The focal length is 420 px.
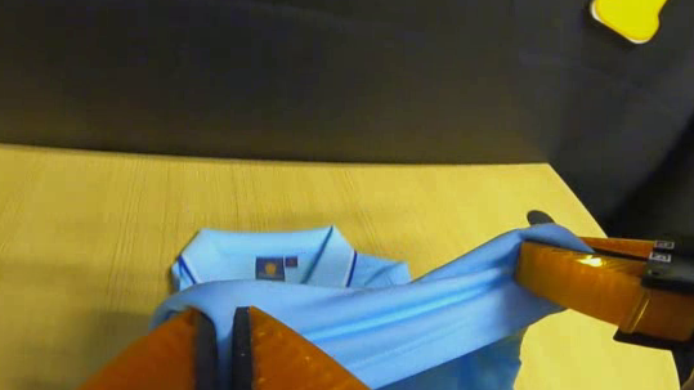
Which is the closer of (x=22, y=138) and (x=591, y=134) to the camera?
(x=22, y=138)

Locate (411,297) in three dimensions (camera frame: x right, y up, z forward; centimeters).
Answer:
(3.3, -5.6, 19.4)

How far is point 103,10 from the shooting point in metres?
0.231

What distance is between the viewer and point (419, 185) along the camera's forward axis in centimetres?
53.4

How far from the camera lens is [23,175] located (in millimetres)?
344

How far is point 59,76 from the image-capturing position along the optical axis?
0.268 m

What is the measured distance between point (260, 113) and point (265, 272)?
0.170m

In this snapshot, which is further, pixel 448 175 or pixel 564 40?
pixel 448 175

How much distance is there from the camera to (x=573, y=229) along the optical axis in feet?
1.835

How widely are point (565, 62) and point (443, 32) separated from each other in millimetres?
209

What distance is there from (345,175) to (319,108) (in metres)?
0.138

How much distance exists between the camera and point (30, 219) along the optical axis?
31.3 centimetres

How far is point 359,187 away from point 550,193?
0.337m

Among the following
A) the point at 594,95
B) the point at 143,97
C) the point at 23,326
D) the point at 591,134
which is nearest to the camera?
the point at 23,326

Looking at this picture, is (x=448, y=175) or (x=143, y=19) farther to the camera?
(x=448, y=175)

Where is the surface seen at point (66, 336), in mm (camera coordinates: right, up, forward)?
(-204, -138, 255)

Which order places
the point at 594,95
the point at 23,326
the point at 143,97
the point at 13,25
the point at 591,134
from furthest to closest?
the point at 591,134, the point at 594,95, the point at 143,97, the point at 23,326, the point at 13,25

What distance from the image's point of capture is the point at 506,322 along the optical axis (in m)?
0.216

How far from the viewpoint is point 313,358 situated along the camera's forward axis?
116 mm

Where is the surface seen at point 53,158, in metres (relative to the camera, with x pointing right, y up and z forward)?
(-0.318, 0.035, 0.374)

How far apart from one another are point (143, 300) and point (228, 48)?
247 millimetres

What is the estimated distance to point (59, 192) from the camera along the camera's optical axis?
1.146 feet

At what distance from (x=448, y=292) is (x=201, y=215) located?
0.907ft
